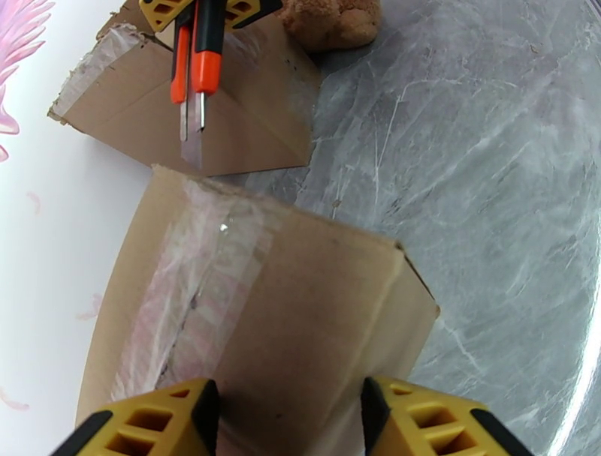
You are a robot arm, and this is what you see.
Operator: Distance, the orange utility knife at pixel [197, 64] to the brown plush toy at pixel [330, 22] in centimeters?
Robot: 20.8
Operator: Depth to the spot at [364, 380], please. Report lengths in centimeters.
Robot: 8.9
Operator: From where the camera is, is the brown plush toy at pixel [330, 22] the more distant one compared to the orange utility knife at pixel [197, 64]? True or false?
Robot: true
